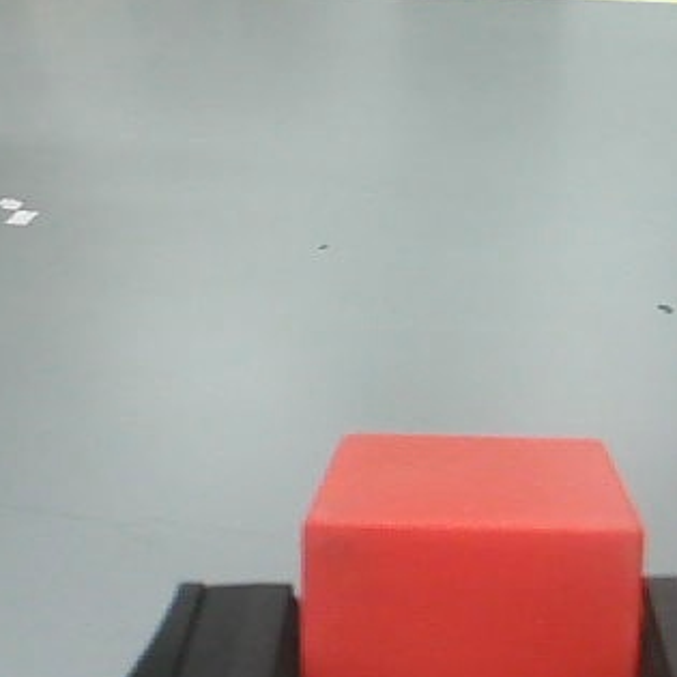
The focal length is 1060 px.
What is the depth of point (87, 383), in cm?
180.0
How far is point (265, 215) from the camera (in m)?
2.331
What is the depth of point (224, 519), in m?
1.534
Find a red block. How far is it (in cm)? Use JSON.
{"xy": [471, 566], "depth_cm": 10.5}
